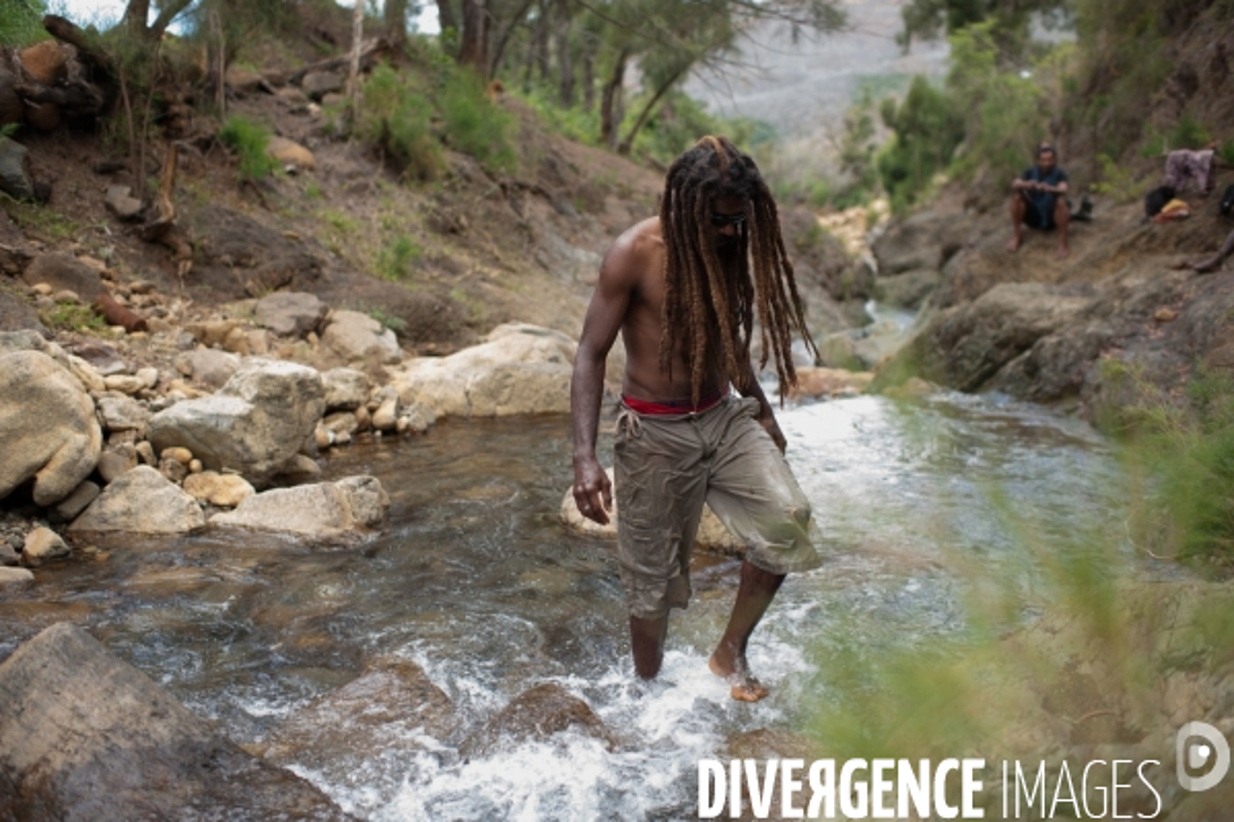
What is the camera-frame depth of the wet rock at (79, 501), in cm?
516.0
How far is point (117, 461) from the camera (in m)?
5.49
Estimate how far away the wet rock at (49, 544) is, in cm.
471.9
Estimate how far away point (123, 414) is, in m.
5.98
